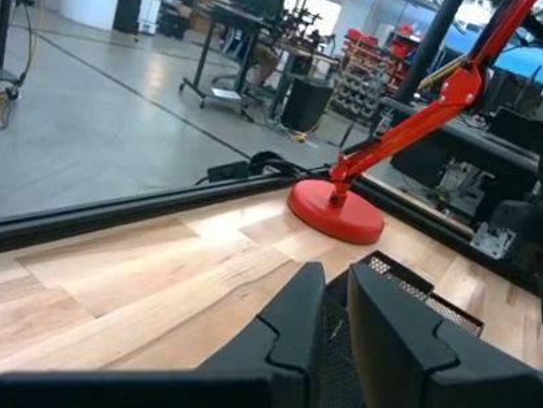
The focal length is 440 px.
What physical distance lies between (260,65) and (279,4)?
650mm

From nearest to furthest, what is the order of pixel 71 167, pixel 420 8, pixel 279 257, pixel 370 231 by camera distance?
pixel 279 257 → pixel 370 231 → pixel 71 167 → pixel 420 8

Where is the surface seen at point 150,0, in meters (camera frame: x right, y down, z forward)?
(-1.344, -2.277, 4.949)

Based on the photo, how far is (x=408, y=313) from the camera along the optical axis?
7.5 cm

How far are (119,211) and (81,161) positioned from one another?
226.3 cm

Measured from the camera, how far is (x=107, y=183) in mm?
2357

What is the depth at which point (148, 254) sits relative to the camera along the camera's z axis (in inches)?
14.81

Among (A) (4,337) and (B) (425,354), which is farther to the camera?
(A) (4,337)

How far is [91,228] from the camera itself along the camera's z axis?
399 mm

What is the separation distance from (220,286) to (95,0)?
5328 mm

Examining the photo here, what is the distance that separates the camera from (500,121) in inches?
51.96

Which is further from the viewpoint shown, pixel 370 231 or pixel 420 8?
pixel 420 8

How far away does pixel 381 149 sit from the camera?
1.747ft

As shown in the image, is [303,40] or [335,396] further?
[303,40]

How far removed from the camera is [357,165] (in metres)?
0.57

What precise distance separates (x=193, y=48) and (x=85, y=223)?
5438 mm

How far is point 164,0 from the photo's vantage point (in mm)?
4951

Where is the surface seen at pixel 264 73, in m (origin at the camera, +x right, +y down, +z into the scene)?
(-0.060, -1.298, 4.334)

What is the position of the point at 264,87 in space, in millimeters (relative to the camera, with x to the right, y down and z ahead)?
(-61, -1178, 4438)

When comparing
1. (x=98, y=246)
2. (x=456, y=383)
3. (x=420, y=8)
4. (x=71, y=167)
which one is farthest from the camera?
(x=420, y=8)

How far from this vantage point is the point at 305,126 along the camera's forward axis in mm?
4064

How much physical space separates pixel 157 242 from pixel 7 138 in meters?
2.51

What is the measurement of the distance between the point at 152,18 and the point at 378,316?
555.0cm
